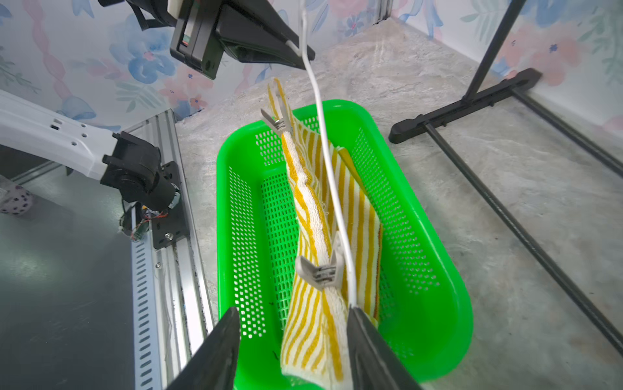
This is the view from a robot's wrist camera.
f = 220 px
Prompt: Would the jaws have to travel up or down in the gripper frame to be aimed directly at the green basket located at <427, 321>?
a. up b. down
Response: b

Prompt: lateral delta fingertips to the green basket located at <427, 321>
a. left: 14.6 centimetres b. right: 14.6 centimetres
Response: b

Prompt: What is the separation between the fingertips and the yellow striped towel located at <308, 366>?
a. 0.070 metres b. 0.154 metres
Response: b

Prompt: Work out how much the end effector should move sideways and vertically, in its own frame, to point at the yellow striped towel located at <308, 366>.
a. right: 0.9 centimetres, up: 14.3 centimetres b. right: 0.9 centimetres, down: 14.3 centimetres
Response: b

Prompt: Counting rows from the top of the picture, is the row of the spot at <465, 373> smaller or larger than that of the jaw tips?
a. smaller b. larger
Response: b

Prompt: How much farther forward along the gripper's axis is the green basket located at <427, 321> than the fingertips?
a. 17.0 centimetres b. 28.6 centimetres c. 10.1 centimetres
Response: c

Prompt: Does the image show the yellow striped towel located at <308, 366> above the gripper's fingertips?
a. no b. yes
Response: a

